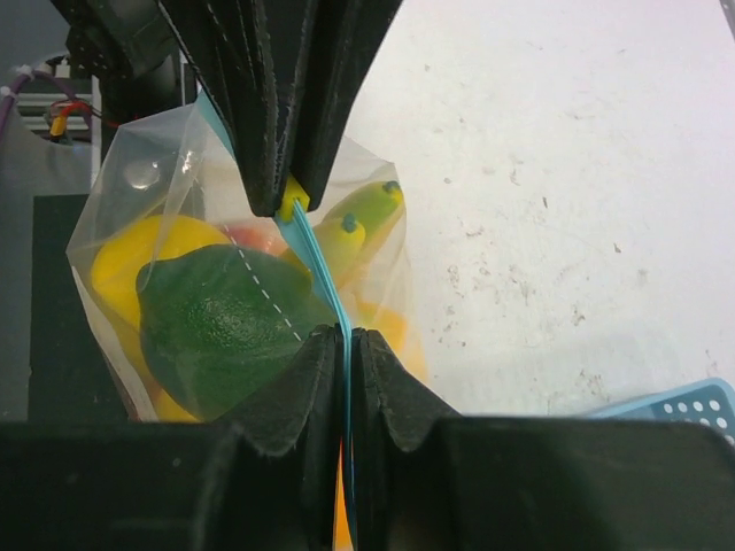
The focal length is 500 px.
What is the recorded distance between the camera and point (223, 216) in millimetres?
189

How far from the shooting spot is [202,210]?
0.192 metres

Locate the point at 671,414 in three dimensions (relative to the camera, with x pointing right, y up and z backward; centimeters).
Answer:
(27.5, -12.6, -45.3)

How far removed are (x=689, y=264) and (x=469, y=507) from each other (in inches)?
24.44

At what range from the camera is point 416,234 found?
484 millimetres

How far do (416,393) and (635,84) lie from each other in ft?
2.166

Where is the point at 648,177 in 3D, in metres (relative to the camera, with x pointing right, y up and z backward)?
(0.321, 0.112, -0.573)

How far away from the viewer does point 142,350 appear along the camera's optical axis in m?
0.175

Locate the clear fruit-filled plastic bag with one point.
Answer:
[132, 172]

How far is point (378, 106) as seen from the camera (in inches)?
20.35

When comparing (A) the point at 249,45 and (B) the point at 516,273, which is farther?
(B) the point at 516,273

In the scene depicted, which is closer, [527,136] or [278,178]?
[278,178]

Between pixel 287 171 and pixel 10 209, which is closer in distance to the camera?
pixel 287 171

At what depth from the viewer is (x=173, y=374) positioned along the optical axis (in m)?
0.168

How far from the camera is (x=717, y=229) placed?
57.5cm

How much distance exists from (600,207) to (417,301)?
0.795 feet

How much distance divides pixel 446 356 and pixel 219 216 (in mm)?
310

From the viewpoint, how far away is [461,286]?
0.479 meters
